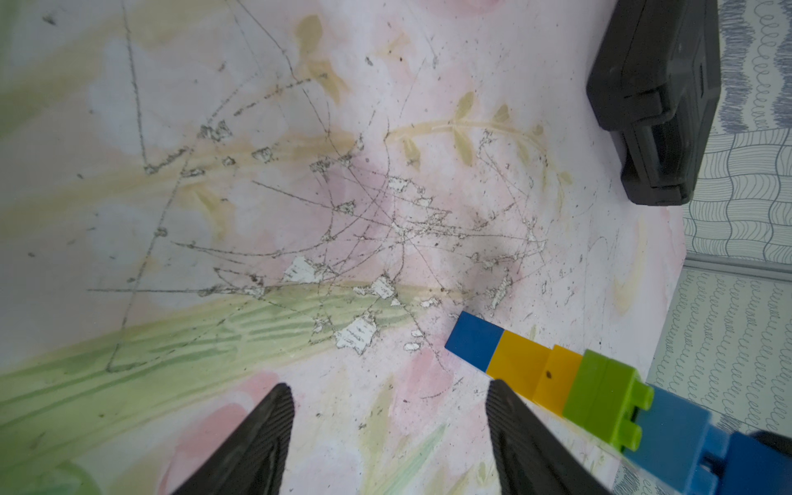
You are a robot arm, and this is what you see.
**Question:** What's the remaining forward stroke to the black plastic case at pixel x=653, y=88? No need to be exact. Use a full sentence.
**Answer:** The axial distance from the jaws to the black plastic case at pixel x=653, y=88 is 23 cm.

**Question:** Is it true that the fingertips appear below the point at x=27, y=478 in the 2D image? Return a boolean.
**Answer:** False.

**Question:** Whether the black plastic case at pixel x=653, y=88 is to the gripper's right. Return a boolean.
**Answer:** true

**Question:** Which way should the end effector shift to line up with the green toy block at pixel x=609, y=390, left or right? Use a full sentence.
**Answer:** Horizontally, the green toy block at pixel x=609, y=390 is offset from the gripper to the right.

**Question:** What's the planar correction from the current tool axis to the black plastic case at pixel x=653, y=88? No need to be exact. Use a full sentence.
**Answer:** The alignment correction needed for the black plastic case at pixel x=653, y=88 in the gripper's frame is 25 cm right and 9 cm up.

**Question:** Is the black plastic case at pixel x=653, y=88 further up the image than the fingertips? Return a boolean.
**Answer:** True.

